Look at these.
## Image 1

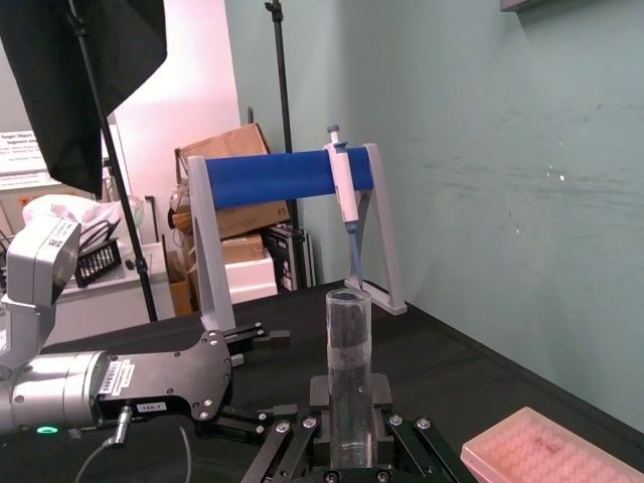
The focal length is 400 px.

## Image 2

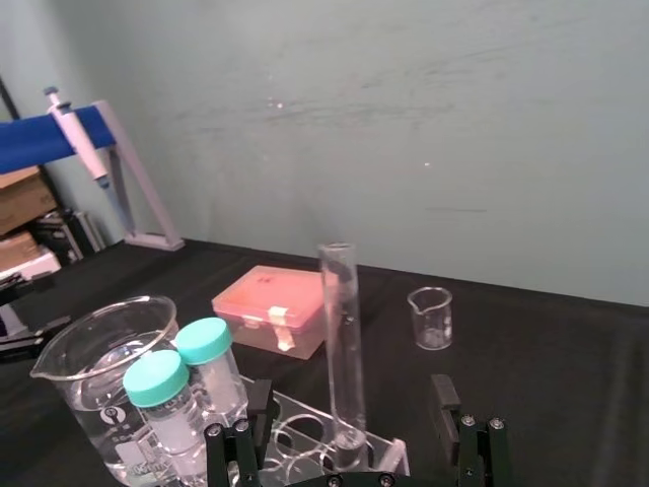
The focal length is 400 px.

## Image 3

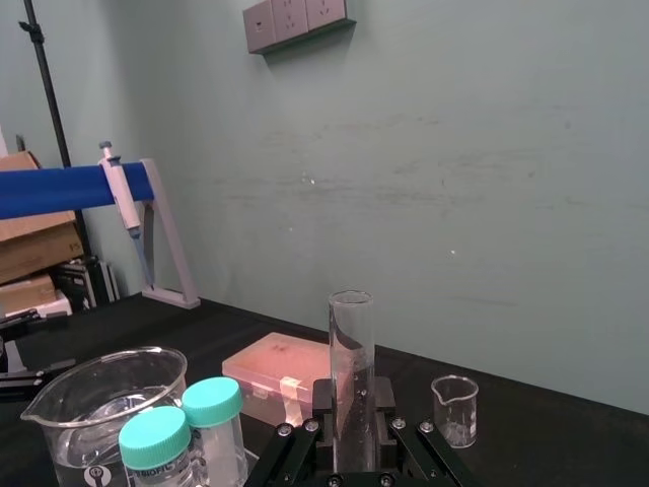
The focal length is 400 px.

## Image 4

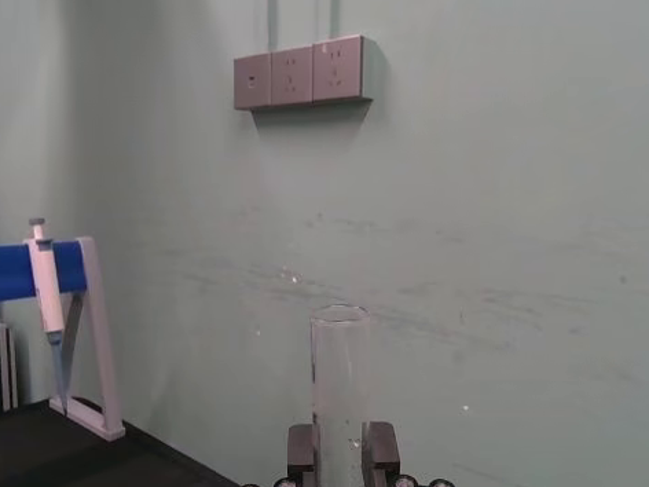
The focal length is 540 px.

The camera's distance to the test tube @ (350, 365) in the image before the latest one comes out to 152 mm.
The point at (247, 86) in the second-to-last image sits 953 mm from the camera.
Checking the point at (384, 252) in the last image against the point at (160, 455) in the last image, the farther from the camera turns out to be the point at (384, 252) in the last image.
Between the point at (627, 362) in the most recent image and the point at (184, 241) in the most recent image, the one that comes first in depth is the point at (627, 362) in the most recent image.
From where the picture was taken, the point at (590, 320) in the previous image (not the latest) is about 624 mm away.
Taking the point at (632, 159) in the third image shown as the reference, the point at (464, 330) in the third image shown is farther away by 218 mm.
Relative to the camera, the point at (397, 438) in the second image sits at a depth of 308 mm.
